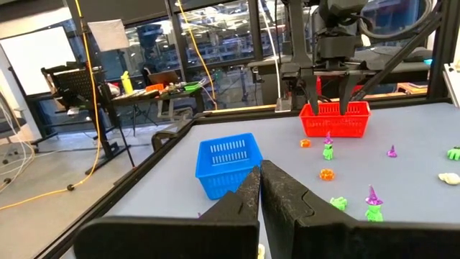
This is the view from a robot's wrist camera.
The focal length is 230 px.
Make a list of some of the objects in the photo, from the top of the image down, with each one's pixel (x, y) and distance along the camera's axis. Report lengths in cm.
1. whiteboard: [28, 53], 316.2 cm
2. laptop: [167, 77], 236.8 cm
3. yellow bottle: [125, 79], 225.7 cm
4. green tray: [190, 86], 217.3 cm
5. black office chair: [6, 114], 311.7 cm
6. orange pumpkin toy: [305, 143], 51.9 cm
7. green toy figure: [328, 153], 44.9 cm
8. blue plastic basket: [223, 164], 50.3 cm
9. orange pumpkin toy: [325, 174], 39.2 cm
10. purple witch hat toy: [372, 199], 28.5 cm
11. green toy figure: [373, 214], 28.5 cm

